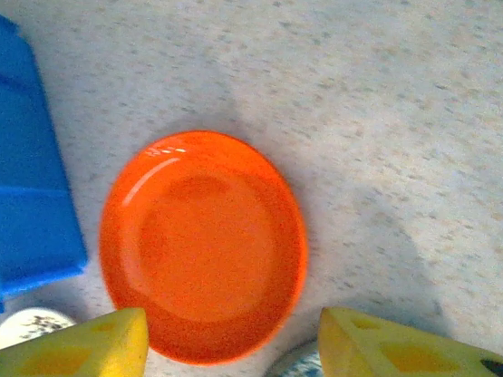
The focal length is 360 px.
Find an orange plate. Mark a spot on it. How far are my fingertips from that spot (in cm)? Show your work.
Where the fingertips would meet: pixel (232, 325), depth ≈ 9.3 cm
Orange plate: pixel (203, 246), depth ≈ 24.2 cm
Ahead = object depth - fingertip depth = 24.2 - 9.3 = 14.9 cm
Right of the fingertips ≈ -1.7 cm
Down from the fingertips ≈ 0.1 cm
Straight-line distance = √(ahead² + right² + down²) = √(14.9² + (-1.7)² + 0.1²) = 15.0 cm
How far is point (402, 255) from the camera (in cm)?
19.8
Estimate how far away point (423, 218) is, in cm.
19.5
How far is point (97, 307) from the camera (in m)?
0.281
